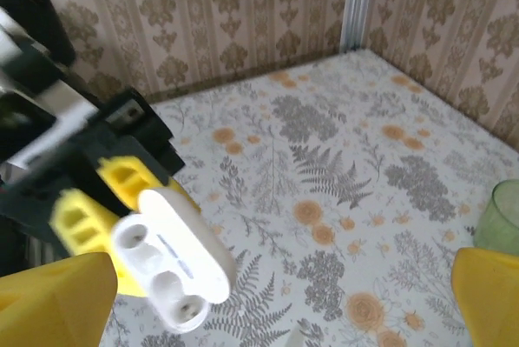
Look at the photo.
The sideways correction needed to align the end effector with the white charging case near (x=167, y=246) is 5 cm to the left.
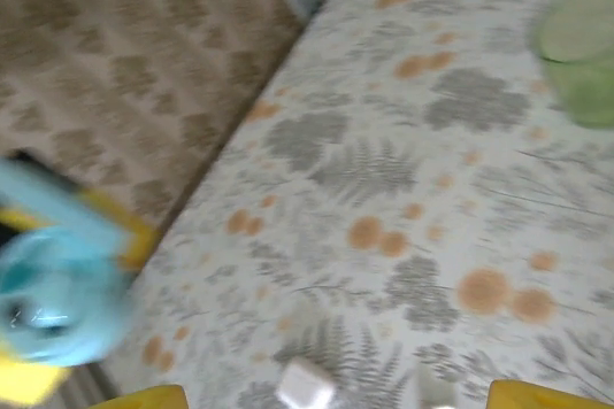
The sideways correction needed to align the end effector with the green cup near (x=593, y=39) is 21 cm to the right.
